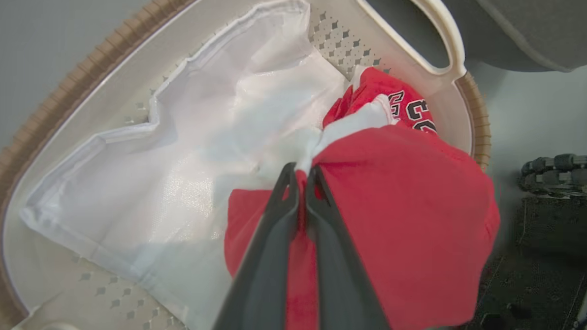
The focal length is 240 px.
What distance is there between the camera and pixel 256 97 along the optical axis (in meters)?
0.267

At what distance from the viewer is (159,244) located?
8.64 inches

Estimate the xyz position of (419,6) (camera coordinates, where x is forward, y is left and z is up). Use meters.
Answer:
(0.167, -0.088, 0.111)

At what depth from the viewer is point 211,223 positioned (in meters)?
0.236

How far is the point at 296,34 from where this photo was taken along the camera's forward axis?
0.244m

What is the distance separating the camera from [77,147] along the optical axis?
0.151 metres

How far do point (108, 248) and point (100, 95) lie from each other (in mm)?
116

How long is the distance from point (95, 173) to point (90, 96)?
0.054 metres

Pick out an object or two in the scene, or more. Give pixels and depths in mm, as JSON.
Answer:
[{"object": "white sheet", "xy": [177, 160], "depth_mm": 234}, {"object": "basket", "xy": [79, 71], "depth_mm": 133}]

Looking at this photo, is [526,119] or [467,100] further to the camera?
[526,119]

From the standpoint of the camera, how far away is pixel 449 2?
0.276 meters

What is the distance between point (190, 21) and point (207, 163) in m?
0.126

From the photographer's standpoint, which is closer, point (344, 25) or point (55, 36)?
point (344, 25)

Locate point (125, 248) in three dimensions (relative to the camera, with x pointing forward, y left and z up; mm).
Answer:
(195, 140, -70)

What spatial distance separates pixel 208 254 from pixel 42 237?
4.79 inches

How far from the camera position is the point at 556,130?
41.8 cm

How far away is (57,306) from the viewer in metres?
0.129

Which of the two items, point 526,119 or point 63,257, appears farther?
point 526,119
